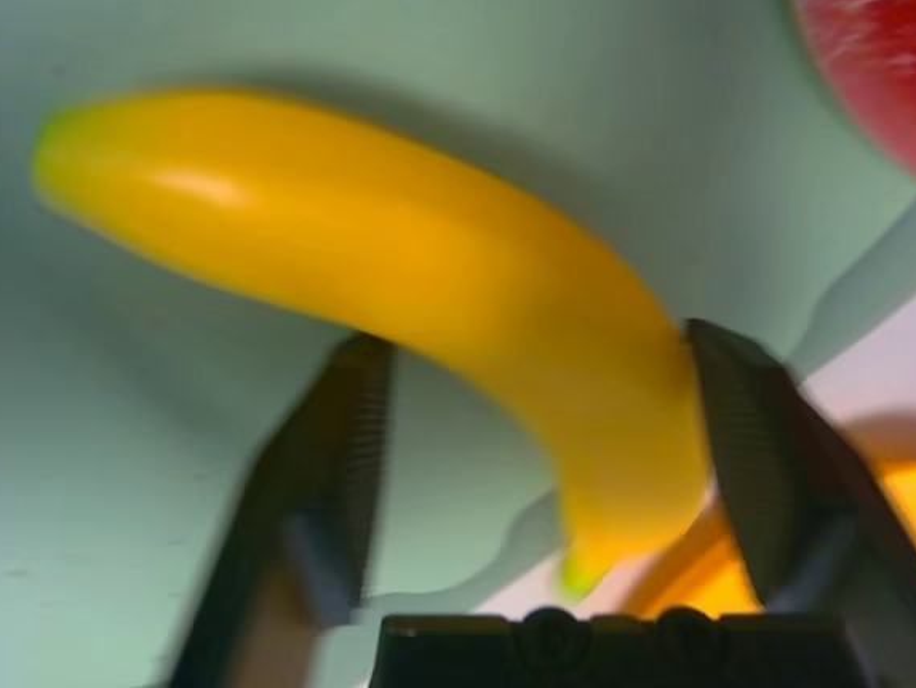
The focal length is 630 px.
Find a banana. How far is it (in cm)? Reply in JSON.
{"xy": [421, 271], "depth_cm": 10.0}
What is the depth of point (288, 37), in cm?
10.3
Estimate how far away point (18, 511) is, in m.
0.120
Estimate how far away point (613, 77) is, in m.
0.123
